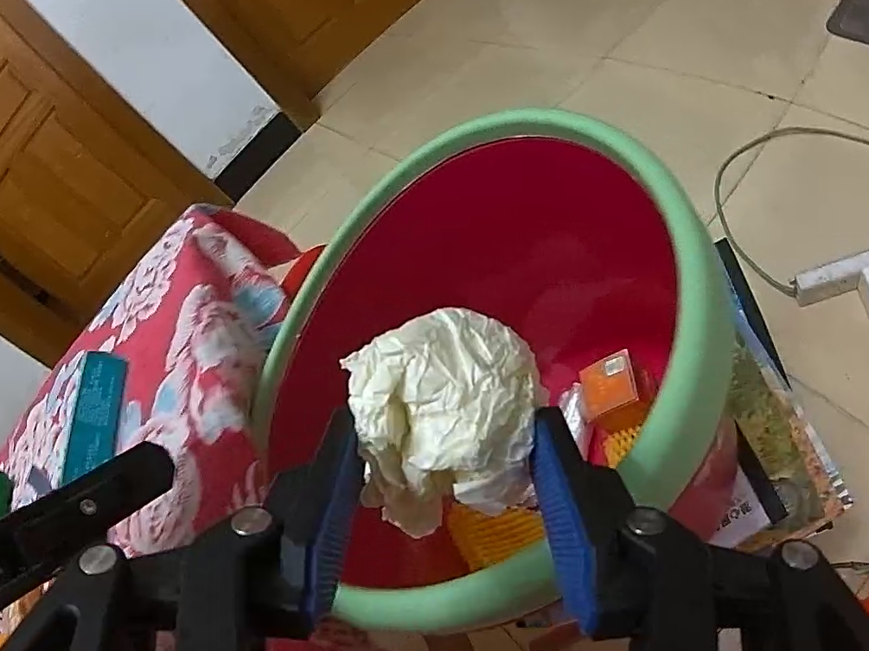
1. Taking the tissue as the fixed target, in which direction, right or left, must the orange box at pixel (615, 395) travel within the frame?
left
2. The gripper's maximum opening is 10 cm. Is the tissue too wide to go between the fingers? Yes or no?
no
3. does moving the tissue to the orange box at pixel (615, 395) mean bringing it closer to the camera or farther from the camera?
farther
